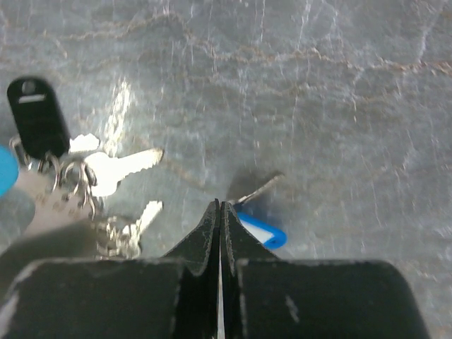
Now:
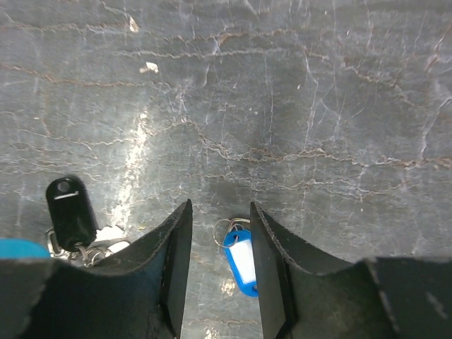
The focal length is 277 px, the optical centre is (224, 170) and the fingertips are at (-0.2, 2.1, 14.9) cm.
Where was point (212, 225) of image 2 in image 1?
[197, 134]
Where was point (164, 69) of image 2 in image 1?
out of view
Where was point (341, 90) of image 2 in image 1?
out of view
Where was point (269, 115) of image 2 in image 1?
[261, 8]
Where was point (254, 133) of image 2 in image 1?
[244, 29]
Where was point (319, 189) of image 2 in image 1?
[312, 95]
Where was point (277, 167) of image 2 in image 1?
[268, 68]
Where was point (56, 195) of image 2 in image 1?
[20, 99]
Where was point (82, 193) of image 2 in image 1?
[50, 97]
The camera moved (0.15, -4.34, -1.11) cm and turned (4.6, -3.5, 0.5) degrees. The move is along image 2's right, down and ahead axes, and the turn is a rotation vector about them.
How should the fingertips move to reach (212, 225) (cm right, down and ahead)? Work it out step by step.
Same point in image 1: (197, 134)
Lens distortion: small
With the camera's turn undone = (197, 134) rotated by (-4.6, 3.5, -0.5) degrees = (214, 157)
Parallax in y = 157 - 225 = -68 px
Pixels from centre = 157 - 170 = -13 px
Depth = (focal length * move down - pixels from centre * move ahead) / parallax = (277 * (-4.34) - (-13) * (-1.11)) / (-68) = (-1202.18 - 14.43) / (-68) = -1216.61 / (-68) = 17.9 cm
Right of the camera = (x - centre x) * depth / focal length = (212 - 224) * 17.9 / 277 = -0.8 cm
Down from the camera = (y - centre y) * depth / focal length = (225 - 170) * 17.9 / 277 = 3.6 cm
From the fingertips = (right, down, depth) - fingertips = (-0.8, 3.6, 17.9) - (-0.2, 2.1, 14.9) = (-0.6, 1.5, 3.0) cm
Between the fingers? no
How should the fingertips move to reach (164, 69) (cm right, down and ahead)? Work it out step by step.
Same point in image 1: out of view, so can't triangulate
Depth by eye ~ 16.3 cm
Right of the camera = (x - centre x) * depth / focal length = (164 - 224) * 16.3 / 277 = -3.5 cm
Down from the camera = (y - centre y) * depth / focal length = (69 - 170) * 16.3 / 277 = -5.9 cm
From the fingertips = (right, down, depth) - fingertips = (-3.5, -5.9, 16.3) - (-0.2, 2.1, 14.9) = (-3.3, -8.0, 1.4) cm
Between the fingers? no
